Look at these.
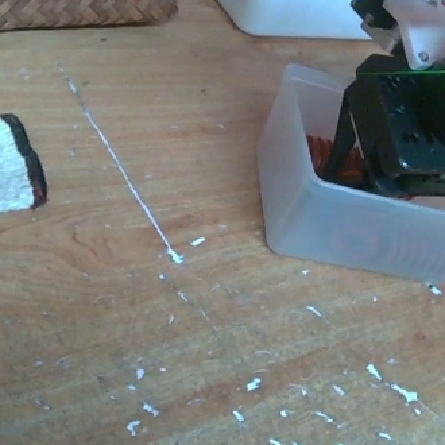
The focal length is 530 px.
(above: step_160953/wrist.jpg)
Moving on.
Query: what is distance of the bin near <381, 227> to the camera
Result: roughly 29.3 cm
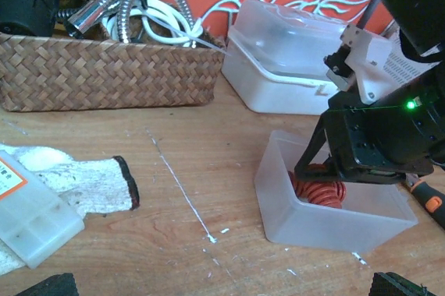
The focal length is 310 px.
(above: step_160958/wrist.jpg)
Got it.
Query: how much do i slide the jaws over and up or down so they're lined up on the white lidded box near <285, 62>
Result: 9.0 cm to the right, 3.8 cm up
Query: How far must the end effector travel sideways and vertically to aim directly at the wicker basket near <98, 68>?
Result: 13.6 cm to the left, 4.0 cm up
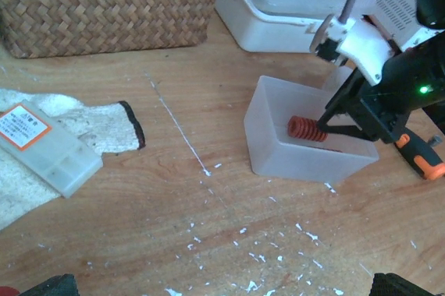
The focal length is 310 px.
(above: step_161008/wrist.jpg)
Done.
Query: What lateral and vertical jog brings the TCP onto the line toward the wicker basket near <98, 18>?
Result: 14.5 cm to the left, 9.1 cm up
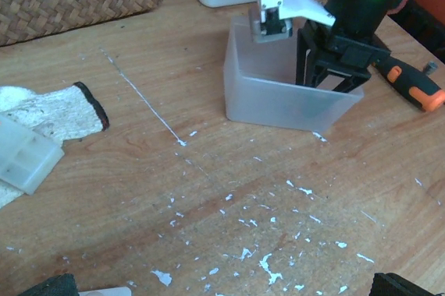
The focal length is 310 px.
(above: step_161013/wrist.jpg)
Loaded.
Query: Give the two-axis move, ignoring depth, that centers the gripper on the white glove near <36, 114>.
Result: 18.0 cm to the left, 0.4 cm up
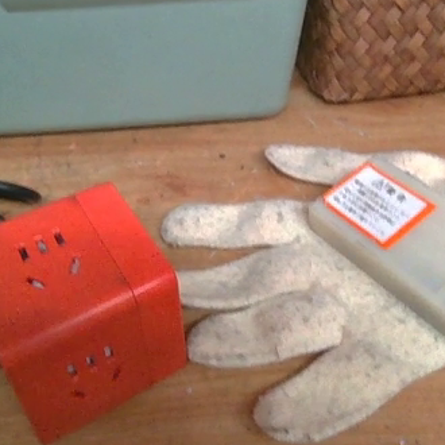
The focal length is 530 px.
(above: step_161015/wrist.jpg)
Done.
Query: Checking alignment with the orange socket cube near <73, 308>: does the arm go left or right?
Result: left
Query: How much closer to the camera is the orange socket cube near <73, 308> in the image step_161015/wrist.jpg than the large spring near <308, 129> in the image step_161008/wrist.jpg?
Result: 25.8 cm
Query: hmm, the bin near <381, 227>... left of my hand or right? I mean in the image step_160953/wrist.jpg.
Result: right
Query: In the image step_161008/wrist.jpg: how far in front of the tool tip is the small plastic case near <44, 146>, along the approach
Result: roughly 18.8 cm
